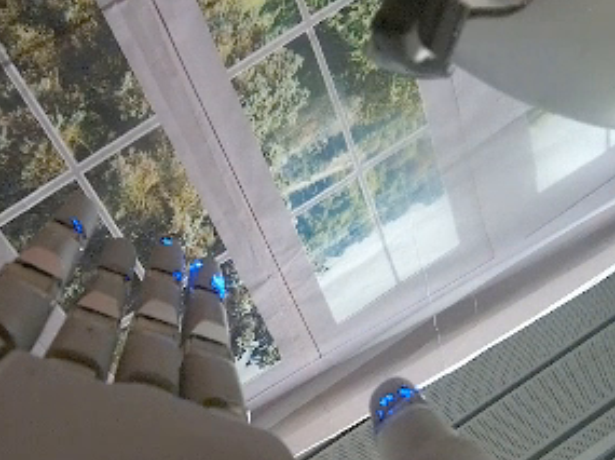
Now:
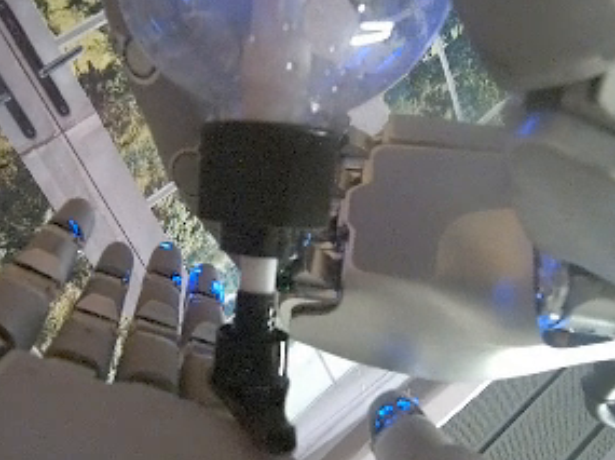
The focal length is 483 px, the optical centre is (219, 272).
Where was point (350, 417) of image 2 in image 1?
[410, 320]
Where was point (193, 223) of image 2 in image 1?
[274, 99]
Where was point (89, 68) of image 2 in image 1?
out of view
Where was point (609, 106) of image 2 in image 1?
out of view
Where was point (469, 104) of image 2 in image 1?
out of view
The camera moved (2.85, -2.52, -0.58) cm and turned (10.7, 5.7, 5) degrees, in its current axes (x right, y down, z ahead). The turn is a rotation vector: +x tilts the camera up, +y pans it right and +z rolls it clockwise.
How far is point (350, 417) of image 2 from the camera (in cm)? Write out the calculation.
Same point in image 1: (410, 320)
Lens distortion: small, but non-square pixels can throw off triangulation
Depth ≈ 80.6 cm
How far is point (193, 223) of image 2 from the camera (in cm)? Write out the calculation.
Same point in image 1: (274, 99)
Lens distortion: small, but non-square pixels can throw off triangulation
Depth ≈ 64.5 cm
